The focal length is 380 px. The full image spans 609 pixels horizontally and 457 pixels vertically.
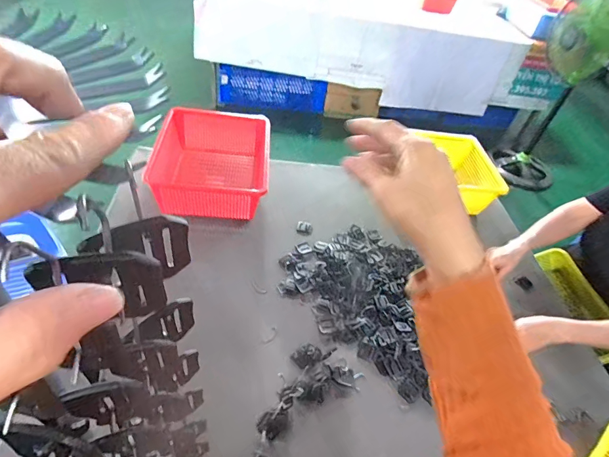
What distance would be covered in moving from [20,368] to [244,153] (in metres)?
1.264

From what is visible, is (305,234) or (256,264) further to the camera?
(305,234)

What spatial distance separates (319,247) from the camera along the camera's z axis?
3.437 feet

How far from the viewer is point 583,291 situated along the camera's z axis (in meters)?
1.175

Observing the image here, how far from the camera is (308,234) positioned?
3.556ft

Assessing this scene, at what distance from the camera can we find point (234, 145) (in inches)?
51.22

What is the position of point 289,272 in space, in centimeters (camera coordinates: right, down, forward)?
(-3.9, 11.2, 96.9)

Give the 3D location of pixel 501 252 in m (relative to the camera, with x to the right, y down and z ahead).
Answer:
(0.538, 0.066, 1.049)

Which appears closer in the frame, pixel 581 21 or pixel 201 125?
pixel 201 125

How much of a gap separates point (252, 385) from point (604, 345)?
0.845 m

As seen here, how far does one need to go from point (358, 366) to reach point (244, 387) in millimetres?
245

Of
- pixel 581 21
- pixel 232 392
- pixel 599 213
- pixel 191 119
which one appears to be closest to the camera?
pixel 232 392

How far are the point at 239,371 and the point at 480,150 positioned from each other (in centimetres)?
104.6

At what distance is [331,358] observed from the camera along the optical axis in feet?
2.711

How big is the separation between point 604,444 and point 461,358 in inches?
29.60

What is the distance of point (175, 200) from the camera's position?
3.370ft

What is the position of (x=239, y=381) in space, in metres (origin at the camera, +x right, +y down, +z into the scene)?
(-0.139, 0.325, 0.813)

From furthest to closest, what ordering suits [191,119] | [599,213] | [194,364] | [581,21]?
[581,21], [191,119], [599,213], [194,364]

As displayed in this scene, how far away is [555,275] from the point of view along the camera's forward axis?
1252 millimetres

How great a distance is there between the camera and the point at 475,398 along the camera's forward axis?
266 millimetres

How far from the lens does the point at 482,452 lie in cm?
26.6

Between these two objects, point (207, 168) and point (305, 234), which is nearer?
point (305, 234)

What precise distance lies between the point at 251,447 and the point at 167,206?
62.5 centimetres
